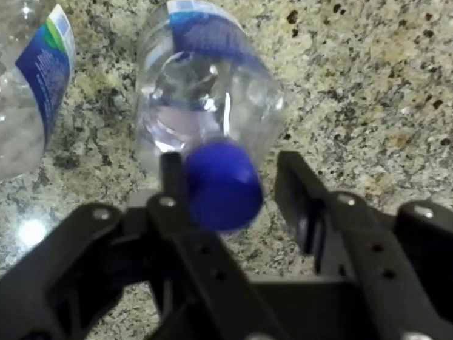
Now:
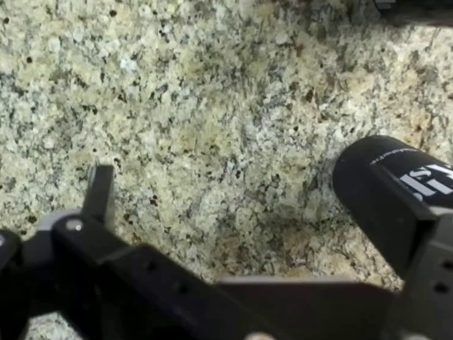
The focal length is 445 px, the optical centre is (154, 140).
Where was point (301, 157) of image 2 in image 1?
out of view
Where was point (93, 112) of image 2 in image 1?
out of view
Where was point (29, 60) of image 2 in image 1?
out of view
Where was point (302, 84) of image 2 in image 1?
out of view
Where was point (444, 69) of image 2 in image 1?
out of view
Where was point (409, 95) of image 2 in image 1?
out of view
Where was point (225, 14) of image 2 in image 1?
out of view
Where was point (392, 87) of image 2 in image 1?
out of view
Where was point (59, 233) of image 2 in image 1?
on the gripper
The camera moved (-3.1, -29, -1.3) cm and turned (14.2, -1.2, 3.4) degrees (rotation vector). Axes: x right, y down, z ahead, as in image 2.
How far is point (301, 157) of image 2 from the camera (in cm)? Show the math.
Same point in image 1: out of view, so can't triangulate
Depth by eye ≈ 37.8 cm
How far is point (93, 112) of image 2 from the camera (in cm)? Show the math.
Same point in image 1: out of view, so can't triangulate
Depth by eye ≈ 36.1 cm
